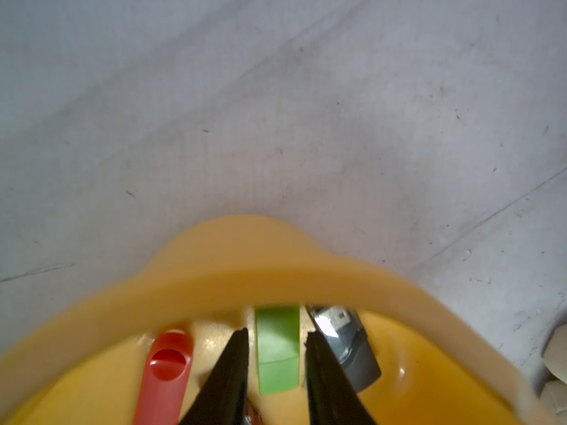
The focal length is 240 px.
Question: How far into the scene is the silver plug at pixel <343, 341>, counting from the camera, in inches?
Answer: 4.2

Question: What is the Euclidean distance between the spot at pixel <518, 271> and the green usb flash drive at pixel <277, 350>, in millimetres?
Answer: 135

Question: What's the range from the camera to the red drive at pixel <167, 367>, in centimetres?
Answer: 9.4

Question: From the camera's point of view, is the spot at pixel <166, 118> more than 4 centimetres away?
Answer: yes

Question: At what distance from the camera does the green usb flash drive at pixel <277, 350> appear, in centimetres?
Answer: 9.6

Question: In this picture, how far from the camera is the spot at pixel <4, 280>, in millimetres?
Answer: 84

